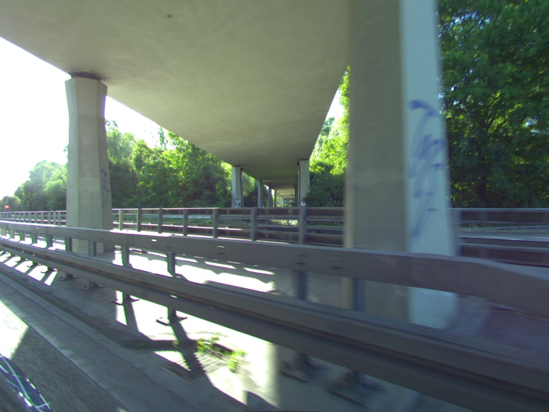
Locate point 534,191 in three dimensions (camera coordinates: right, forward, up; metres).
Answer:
(16.65, 21.35, 0.89)

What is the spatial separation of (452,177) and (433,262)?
19.0 meters

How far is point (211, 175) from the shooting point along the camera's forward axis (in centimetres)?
4294

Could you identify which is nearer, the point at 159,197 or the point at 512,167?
the point at 512,167

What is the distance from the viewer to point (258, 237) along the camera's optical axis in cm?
717

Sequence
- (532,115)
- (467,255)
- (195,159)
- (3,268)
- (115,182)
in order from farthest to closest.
(115,182), (195,159), (532,115), (3,268), (467,255)

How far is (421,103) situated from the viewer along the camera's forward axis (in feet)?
10.8

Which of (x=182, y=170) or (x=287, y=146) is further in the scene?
(x=182, y=170)

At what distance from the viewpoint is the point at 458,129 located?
24.1m

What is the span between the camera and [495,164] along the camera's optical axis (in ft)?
66.7

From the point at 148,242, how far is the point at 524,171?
70.0ft

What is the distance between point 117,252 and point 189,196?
3220cm

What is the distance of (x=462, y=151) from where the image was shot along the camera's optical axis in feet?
65.8

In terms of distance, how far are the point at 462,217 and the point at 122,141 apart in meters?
70.9

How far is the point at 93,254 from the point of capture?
9.62m

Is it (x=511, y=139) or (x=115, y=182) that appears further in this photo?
(x=115, y=182)

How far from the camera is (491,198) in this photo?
2259 cm

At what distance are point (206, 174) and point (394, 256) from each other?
120 feet

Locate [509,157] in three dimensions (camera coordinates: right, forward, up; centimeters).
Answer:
(1360, 1937, 275)

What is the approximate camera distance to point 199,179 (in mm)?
39597

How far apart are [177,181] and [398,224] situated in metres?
37.8

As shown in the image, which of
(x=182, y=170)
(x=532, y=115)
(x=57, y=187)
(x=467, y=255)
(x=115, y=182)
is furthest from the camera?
(x=57, y=187)

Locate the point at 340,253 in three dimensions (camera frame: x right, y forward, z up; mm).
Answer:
(1694, 8704, -1171)
